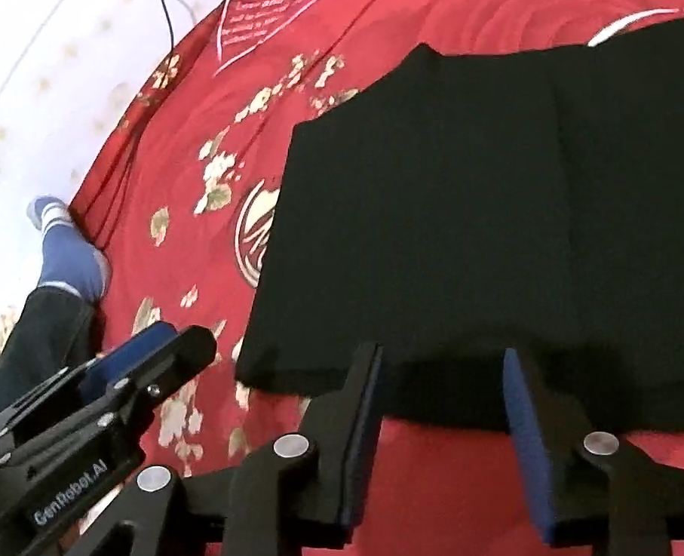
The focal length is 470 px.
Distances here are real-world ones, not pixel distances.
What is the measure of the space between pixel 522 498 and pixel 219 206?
13.12 inches

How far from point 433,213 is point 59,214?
0.550 m

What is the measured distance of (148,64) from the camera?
593 mm

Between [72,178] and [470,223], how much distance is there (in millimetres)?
622

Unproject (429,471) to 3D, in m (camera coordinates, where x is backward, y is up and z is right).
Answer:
(-0.196, -0.088, 0.036)

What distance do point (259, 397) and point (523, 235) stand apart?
0.186 m

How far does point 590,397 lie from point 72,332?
490 millimetres

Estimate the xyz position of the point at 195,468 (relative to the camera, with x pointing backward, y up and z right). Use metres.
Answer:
(-0.301, -0.135, -0.109)

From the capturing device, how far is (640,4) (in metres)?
0.197

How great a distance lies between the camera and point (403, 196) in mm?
254

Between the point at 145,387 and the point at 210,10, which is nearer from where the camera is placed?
the point at 145,387

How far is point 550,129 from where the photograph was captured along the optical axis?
20.4 centimetres

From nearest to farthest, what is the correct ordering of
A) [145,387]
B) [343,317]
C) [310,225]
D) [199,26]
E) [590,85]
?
1. [145,387]
2. [590,85]
3. [343,317]
4. [310,225]
5. [199,26]

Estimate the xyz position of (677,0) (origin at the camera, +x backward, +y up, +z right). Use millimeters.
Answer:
(-182, 164, 189)

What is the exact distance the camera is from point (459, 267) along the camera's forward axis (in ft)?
0.706

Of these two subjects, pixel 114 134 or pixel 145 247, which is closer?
pixel 145 247

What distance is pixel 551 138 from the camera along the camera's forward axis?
202mm

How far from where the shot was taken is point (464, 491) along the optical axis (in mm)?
181

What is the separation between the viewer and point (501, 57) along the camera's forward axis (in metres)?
0.233

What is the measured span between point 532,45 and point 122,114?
1.924 ft

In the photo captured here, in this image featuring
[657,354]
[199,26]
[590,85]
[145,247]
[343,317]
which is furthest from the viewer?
[199,26]

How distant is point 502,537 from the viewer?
0.163 meters

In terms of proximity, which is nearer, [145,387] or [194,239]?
[145,387]
